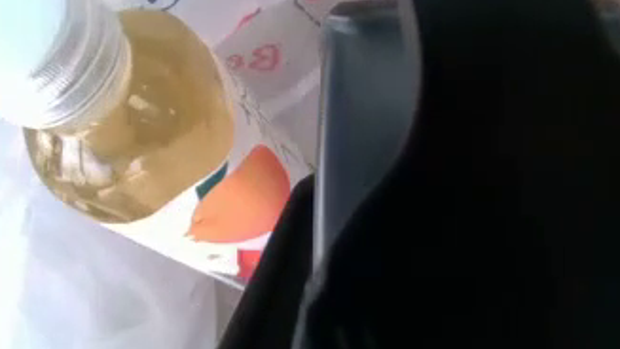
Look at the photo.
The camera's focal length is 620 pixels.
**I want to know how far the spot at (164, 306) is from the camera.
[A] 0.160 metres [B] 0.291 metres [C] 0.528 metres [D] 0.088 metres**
B

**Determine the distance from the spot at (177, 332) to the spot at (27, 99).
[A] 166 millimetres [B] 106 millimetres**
A

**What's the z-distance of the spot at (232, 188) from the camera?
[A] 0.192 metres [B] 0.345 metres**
A

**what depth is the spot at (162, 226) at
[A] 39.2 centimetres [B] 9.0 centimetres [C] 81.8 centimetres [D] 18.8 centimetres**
D

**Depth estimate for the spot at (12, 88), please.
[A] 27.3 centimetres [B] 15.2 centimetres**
B

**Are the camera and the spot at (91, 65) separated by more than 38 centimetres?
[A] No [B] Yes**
A

